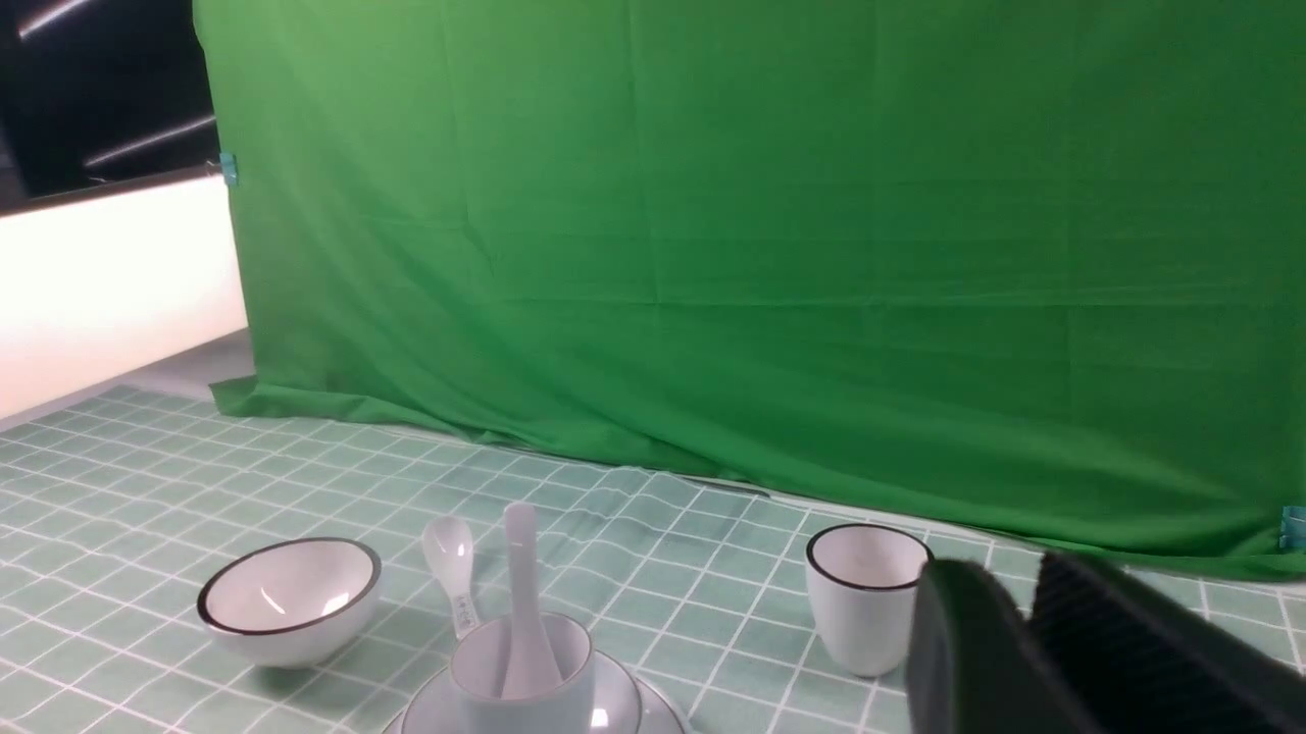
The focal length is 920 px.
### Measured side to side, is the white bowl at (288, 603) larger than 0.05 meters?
yep

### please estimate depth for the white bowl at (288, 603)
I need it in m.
0.627 meters

